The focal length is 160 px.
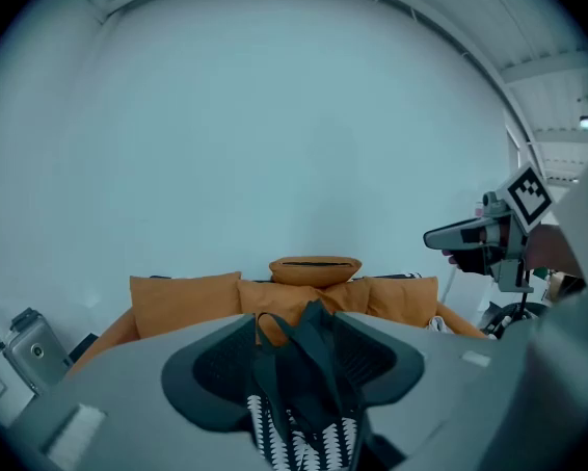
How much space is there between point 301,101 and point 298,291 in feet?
2.625

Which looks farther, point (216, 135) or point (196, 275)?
point (196, 275)

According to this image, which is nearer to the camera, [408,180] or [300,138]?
[300,138]

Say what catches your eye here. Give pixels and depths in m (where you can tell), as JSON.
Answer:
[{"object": "pale wall", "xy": [279, 131], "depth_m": 0.591}, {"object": "strap", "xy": [316, 355]}]

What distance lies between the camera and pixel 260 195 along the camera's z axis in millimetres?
638

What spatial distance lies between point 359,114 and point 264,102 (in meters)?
0.436

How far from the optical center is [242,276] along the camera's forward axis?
2.258 feet

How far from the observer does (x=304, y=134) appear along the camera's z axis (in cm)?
60.4

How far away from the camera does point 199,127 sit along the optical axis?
0.547 metres

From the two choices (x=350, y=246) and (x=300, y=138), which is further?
(x=350, y=246)

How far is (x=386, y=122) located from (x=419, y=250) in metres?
0.725

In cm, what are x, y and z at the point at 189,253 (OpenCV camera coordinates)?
(-47.8, 7.8, 64.6)

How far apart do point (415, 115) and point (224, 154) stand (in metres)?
1.009

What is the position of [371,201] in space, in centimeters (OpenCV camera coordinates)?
(36.5, -16.5, 68.8)

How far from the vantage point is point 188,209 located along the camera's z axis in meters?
0.613

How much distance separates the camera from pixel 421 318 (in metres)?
0.591

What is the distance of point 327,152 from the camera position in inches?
24.72

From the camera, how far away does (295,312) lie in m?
0.530
